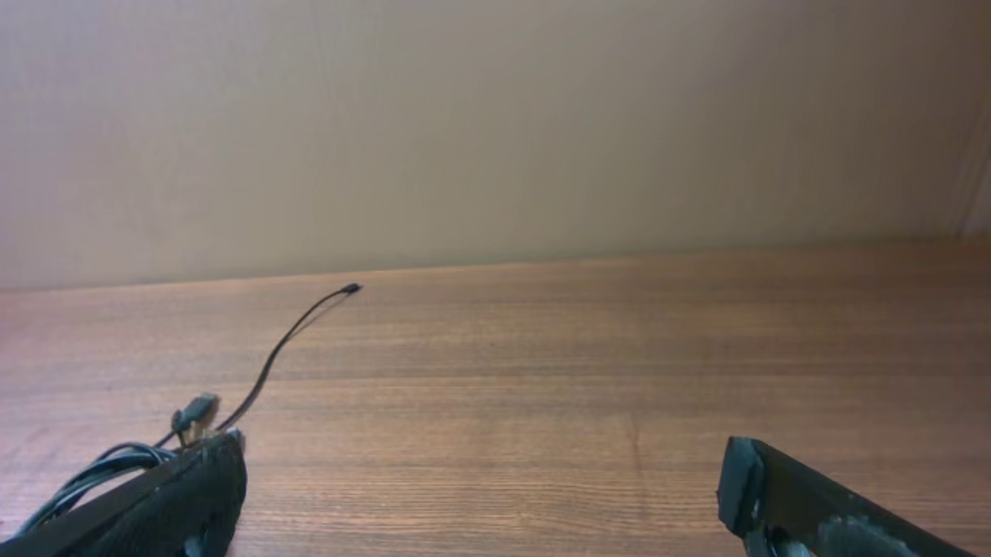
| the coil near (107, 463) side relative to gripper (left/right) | left |
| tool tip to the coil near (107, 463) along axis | 0.173 meters |
